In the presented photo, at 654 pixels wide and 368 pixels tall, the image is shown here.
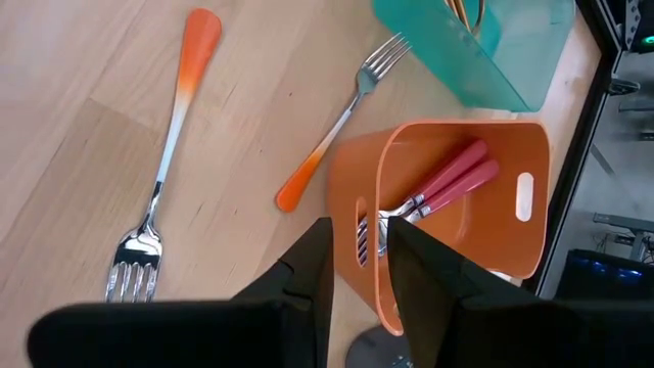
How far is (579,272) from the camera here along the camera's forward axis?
7.771 feet

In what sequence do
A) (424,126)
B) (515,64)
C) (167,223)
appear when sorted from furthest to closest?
(515,64)
(424,126)
(167,223)

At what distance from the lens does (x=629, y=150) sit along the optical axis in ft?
9.369

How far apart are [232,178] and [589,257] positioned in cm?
297.2

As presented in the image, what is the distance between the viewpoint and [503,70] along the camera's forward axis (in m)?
0.362

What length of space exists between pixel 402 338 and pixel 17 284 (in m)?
0.309

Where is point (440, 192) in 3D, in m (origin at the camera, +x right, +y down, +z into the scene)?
(0.105, 0.007, 0.303)

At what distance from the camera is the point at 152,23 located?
19.4cm

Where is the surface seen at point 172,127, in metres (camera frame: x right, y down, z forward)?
(-0.095, -0.036, 0.204)

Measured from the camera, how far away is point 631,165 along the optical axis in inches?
114.39

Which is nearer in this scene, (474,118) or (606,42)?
(474,118)

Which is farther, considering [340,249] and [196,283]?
[340,249]

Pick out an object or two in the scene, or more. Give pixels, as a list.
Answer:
- orange bin (453, 208)

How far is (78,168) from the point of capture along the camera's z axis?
0.183 m

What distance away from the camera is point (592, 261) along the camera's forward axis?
7.625 feet

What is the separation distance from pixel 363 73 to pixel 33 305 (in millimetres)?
266

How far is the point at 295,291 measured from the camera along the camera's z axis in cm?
6.1
